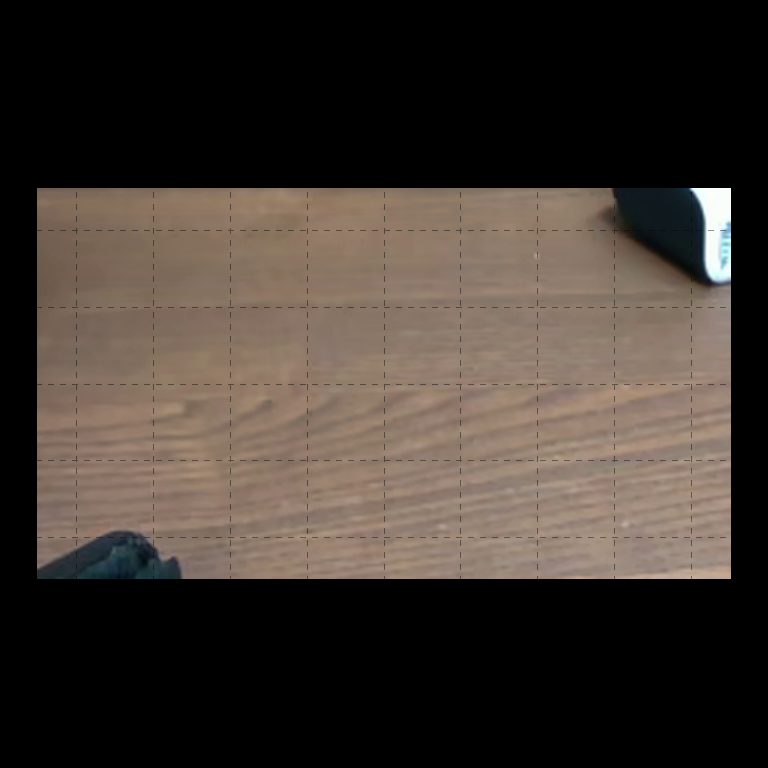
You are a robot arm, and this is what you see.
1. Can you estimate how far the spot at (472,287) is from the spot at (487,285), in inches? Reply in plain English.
The distance is about 0.4 inches.
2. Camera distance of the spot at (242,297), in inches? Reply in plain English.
It's 19.4 inches away.
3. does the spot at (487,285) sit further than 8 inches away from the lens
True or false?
true
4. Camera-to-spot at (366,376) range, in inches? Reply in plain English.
I'd estimate 16.7 inches.
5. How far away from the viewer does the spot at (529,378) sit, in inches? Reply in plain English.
Maybe 16.3 inches.
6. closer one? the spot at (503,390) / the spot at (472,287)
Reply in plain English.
The spot at (503,390).
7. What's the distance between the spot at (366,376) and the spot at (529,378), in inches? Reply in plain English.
roughly 3.2 inches
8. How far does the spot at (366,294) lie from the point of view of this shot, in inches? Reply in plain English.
I'd say 19.2 inches.
